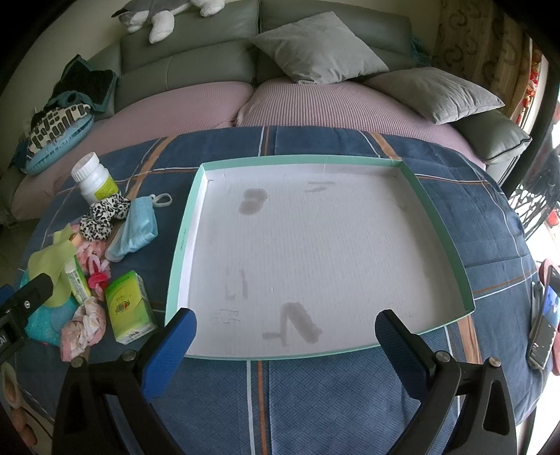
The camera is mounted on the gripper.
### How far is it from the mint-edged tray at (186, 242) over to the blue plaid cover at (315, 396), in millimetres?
186 millimetres

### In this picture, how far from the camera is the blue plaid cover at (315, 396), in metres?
0.142 metres

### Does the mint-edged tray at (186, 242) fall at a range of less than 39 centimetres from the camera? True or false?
true

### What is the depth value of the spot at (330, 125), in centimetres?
40.4 centimetres

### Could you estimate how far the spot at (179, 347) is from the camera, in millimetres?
83 millimetres

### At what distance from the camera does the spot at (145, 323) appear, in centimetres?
15.6 centimetres

